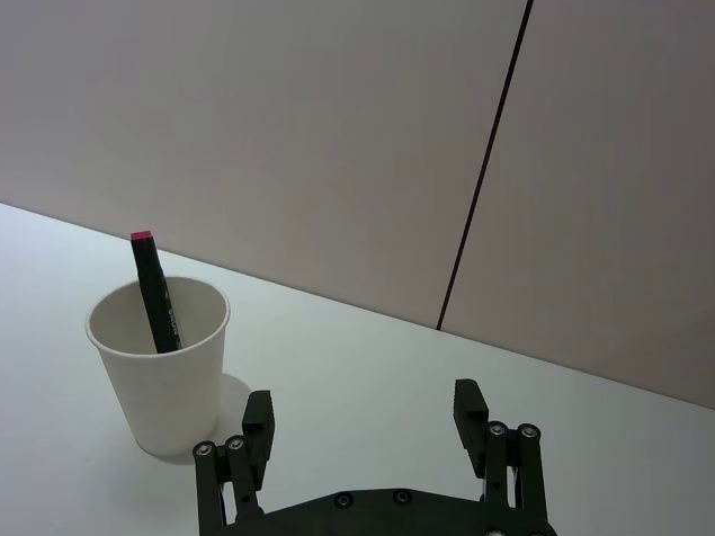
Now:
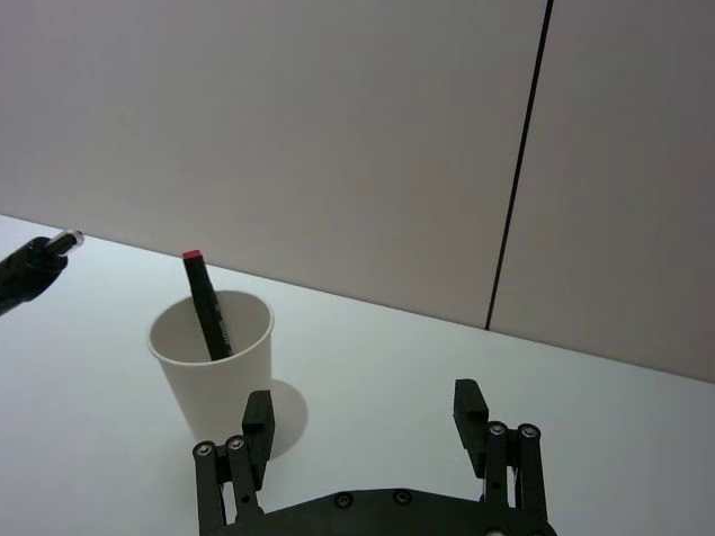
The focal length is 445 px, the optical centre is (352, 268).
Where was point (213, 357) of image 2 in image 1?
[160, 349]
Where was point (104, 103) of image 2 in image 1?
[38, 59]
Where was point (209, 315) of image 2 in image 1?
[158, 303]
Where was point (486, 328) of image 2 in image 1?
[438, 328]
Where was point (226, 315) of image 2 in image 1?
[175, 304]
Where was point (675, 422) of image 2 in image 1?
[608, 423]
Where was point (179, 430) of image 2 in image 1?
[115, 427]
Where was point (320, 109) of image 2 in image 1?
[286, 93]
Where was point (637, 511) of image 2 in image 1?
[575, 507]
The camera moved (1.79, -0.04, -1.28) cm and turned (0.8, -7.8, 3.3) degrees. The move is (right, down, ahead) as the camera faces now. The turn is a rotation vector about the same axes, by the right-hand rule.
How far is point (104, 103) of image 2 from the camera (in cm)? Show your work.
In image 1: (38, 59)
Lens distortion: small
Corrected for the turn = (38, 59) rotated by (-0.8, 7.8, -3.3) degrees = (113, 98)
Parallax in x = 113 − 104 = 9 px, too small to triangulate
Depth ≈ 53.8 cm
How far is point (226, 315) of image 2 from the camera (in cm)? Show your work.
In image 1: (175, 304)
Lens distortion: small
Corrected for the turn = (175, 304) rotated by (-0.8, 7.8, -3.3) degrees = (244, 317)
Parallax in x = 244 − 226 = 18 px
Pixels from centre = 244 − 352 = -108 px
Depth = (focal length × move right − pixels from centre × move ahead) ÷ parallax = (445 × 1.79 − (-108) × (-1.28)) ÷ 18 = (796.55 − 138.24) ÷ 18 = 658.31 ÷ 18 = 36.6 cm
